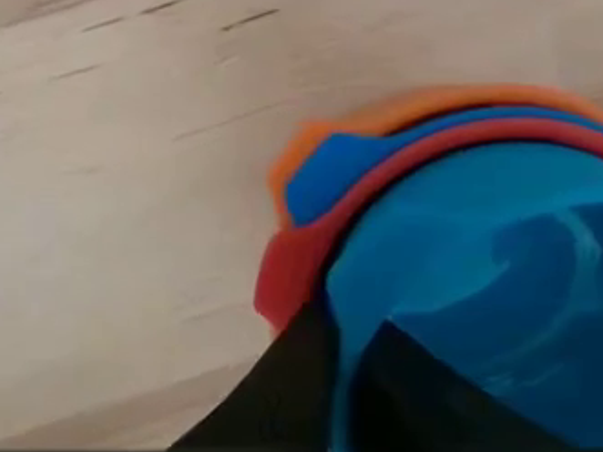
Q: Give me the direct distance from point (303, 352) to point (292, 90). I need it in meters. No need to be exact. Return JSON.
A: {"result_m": 0.09}
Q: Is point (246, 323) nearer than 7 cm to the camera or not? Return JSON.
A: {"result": false}
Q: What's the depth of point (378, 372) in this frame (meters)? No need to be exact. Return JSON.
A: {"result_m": 0.08}
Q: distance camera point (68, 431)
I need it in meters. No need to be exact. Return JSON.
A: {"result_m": 0.18}
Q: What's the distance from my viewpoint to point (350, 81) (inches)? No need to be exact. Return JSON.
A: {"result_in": 6}
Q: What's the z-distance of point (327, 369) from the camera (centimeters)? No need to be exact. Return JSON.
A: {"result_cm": 8}
